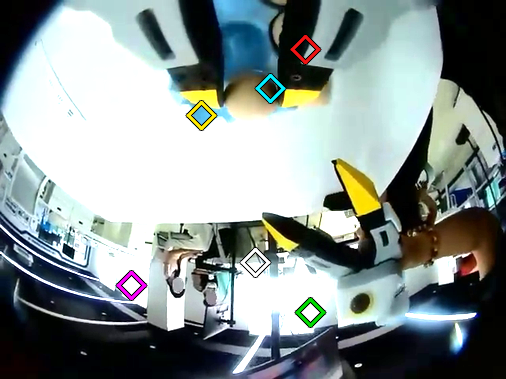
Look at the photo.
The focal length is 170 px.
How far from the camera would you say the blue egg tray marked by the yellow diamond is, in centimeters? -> roughly 16.1 cm
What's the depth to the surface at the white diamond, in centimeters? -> roughly 181.7 cm
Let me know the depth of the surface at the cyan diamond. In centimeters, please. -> roughly 9.8 cm
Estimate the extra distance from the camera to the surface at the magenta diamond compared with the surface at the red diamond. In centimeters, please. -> roughly 373.0 cm
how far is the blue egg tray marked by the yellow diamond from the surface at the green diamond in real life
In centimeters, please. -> roughly 434.1 cm
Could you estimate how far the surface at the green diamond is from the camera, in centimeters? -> roughly 285.7 cm
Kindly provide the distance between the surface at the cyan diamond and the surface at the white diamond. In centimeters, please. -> roughly 198.5 cm
